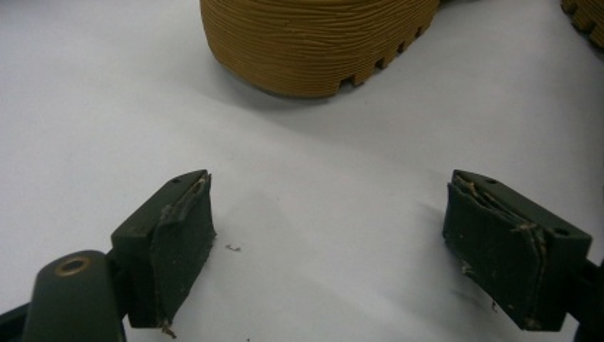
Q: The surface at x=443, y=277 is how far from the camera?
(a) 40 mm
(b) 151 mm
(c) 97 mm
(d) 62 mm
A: c
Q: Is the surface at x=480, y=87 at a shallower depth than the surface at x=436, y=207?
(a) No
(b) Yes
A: a
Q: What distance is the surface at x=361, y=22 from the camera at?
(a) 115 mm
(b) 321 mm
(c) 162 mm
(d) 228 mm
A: a
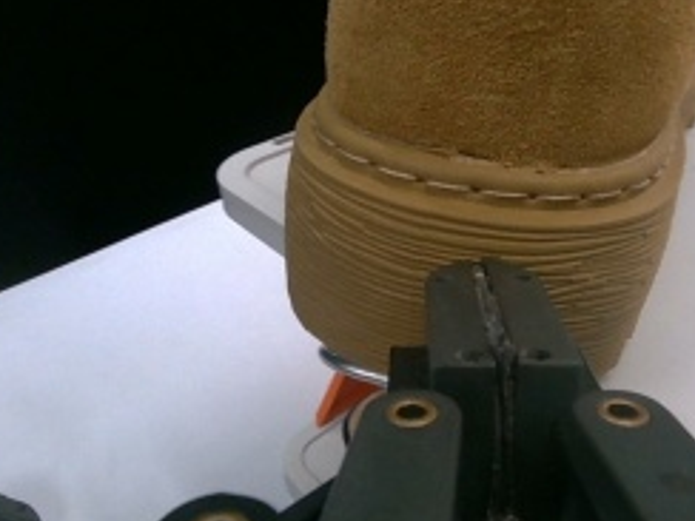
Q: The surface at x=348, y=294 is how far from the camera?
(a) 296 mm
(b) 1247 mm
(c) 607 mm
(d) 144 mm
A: d
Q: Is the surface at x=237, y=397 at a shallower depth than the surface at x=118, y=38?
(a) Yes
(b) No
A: a
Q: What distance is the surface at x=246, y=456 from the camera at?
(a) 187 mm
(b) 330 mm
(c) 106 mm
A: b
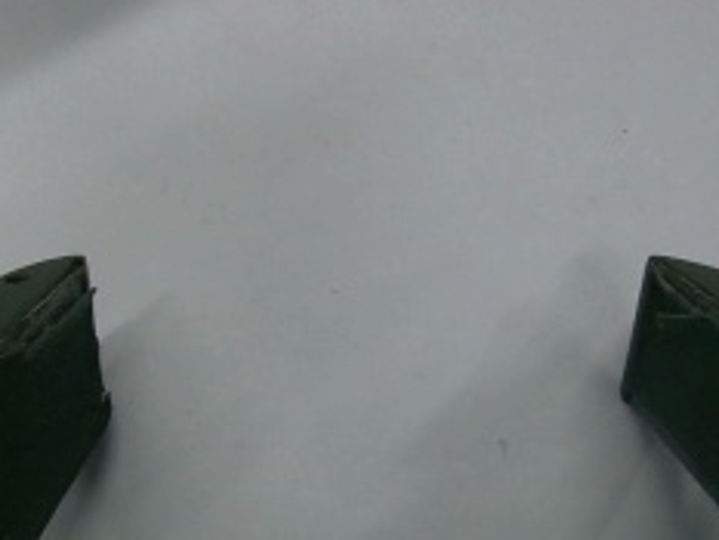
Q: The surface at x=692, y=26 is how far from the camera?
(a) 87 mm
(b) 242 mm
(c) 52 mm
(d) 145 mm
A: d
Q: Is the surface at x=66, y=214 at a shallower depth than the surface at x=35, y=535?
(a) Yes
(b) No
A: b
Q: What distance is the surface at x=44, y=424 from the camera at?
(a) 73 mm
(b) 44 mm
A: a
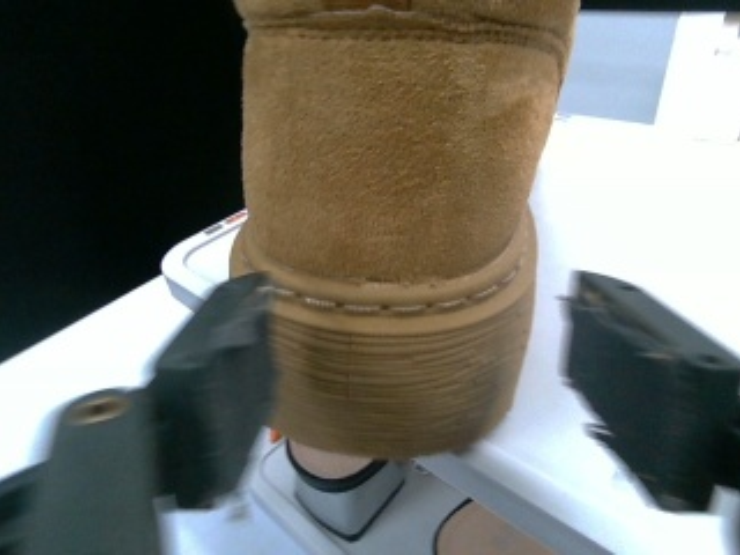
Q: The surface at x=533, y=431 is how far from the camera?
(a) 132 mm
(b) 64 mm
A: a
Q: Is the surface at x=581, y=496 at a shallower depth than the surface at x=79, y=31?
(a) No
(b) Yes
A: b
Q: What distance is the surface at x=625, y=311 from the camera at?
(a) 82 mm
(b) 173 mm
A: a
